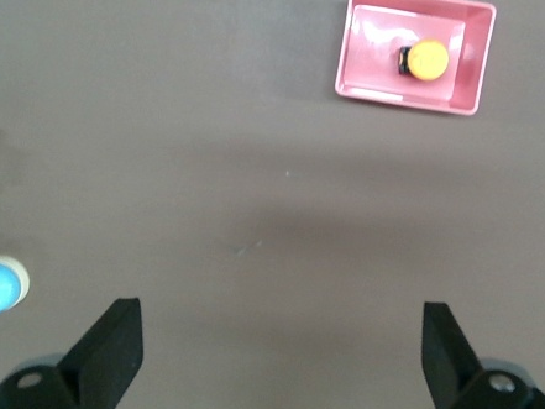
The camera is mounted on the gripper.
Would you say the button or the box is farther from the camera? The box.
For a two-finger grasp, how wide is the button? 41 millimeters.
